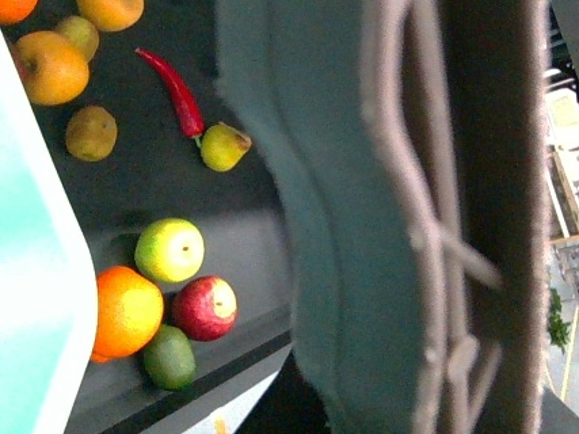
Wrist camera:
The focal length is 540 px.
The red fruit located at (205, 305) width, in inches? Just the number.
3
Work out how far the pale blue basket is from the camera's viewpoint. (Unit: inches) Just the number.
9
Can you tell how far the red fruit located at (205, 305) is from the camera, in inches? Just the number.
26
